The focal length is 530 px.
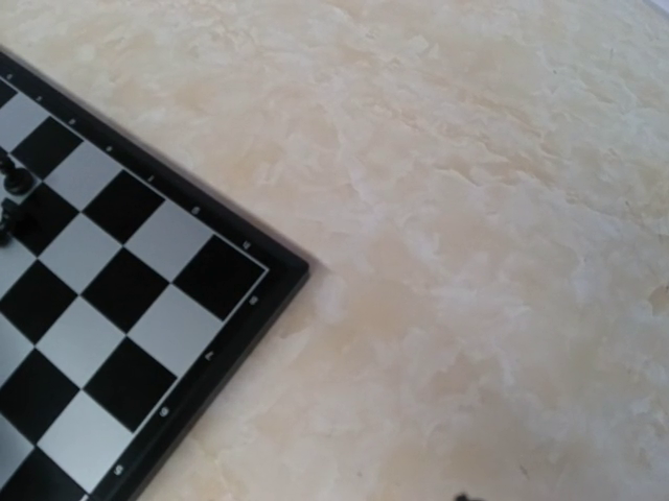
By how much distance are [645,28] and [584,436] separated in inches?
12.71

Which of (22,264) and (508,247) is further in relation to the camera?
(508,247)

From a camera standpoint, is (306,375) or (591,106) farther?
(591,106)

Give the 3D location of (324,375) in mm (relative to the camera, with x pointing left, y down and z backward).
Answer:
(2, 59, -247)

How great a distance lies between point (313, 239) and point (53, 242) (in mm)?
131

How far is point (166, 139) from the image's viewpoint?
294mm

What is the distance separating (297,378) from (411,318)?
63mm

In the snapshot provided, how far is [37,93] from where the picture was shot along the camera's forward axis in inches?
11.17

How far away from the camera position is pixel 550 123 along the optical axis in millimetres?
318

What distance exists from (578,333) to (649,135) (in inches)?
6.28

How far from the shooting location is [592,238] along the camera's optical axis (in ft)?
0.939

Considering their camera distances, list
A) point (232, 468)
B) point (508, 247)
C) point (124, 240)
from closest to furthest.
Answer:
point (232, 468) → point (124, 240) → point (508, 247)

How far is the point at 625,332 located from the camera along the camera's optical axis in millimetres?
264

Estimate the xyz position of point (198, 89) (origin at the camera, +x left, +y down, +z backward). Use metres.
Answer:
(0.080, -0.098, -0.311)

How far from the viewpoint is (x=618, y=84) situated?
1.113 ft

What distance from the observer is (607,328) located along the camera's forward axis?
0.264 meters

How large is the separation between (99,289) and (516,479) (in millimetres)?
215

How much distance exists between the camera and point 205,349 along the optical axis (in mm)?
231

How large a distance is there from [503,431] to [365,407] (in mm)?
68

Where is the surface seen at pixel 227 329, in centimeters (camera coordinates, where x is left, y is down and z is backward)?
(4.6, 3.5, -23.6)

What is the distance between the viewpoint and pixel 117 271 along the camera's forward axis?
24.3 cm

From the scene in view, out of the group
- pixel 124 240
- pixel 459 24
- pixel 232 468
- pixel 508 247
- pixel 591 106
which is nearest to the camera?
pixel 232 468
